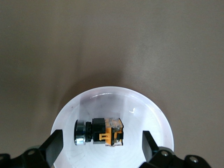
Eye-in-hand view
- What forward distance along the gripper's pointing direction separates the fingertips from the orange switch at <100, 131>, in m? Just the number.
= 0.017
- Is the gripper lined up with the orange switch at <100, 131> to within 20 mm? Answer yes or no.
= yes
